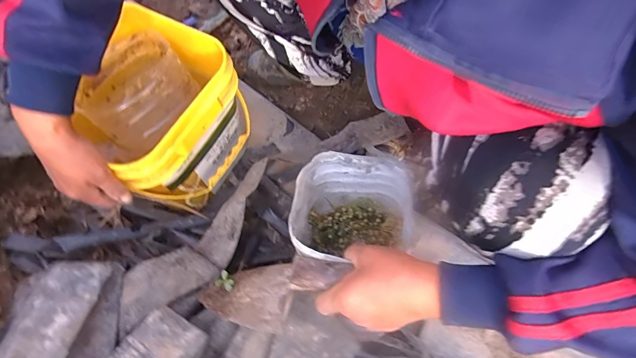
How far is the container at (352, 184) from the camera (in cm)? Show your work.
Edges: (288, 214), (413, 214)
True span ~ 16.8 cm
Span in pixels = 413 - 288 = 125 px
Focal length ~ 340 px
Distance = focal length * true span / span in pixels = 340 * 16.8 / 125 = 45.7 cm
